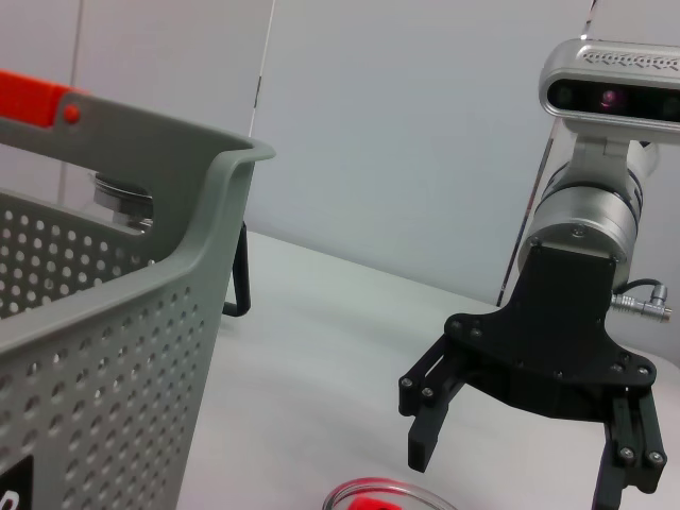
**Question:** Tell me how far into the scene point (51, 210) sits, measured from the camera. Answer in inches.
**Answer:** 13.7 in

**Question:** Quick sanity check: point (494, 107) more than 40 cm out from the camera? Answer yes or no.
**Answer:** yes

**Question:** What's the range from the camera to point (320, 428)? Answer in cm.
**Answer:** 44.1 cm

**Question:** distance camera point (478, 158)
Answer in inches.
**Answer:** 31.8 in

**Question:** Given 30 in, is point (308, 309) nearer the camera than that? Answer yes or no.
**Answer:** yes

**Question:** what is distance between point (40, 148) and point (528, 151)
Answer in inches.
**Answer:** 23.5 in

